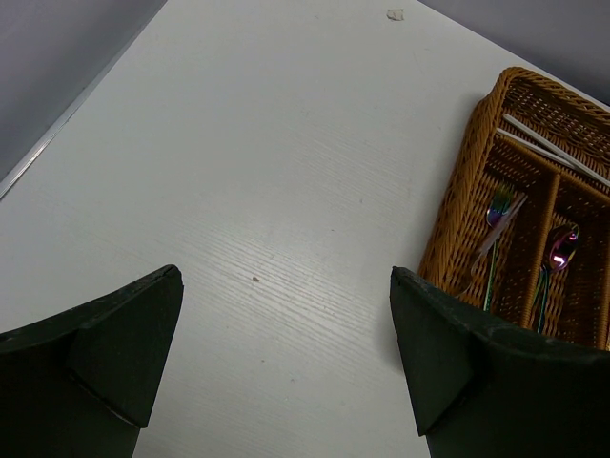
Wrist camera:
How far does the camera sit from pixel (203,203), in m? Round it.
Depth: 0.39 m.
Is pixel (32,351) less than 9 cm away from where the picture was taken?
Yes.
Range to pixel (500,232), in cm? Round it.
It's roughly 44 cm from the lens.
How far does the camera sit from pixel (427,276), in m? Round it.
Pixel (427,276) sits about 0.39 m away.
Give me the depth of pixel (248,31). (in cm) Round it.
About 48 cm.
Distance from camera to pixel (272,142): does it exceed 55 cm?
No.
